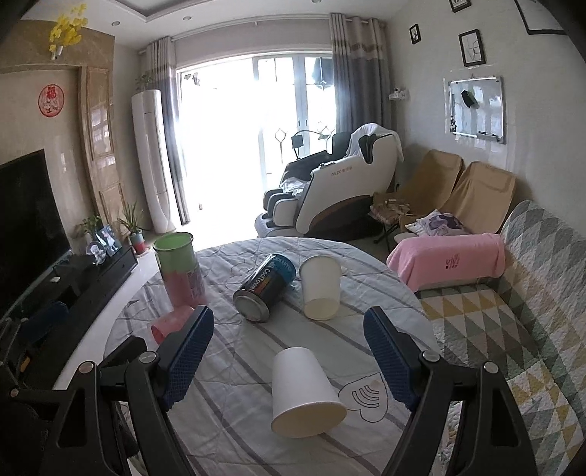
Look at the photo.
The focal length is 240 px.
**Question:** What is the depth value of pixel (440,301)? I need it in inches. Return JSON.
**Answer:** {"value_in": 30.7}

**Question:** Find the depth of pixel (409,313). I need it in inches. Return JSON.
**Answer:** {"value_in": 13.0}

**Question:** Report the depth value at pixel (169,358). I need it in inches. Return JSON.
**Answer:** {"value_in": 2.7}

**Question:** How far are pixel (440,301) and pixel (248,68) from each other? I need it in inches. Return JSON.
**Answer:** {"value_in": 125.0}

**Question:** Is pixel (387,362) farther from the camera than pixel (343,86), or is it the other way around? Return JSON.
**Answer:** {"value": "pixel (343,86)"}

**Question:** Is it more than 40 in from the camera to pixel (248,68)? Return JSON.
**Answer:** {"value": true}

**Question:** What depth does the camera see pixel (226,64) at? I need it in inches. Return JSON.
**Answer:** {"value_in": 94.2}

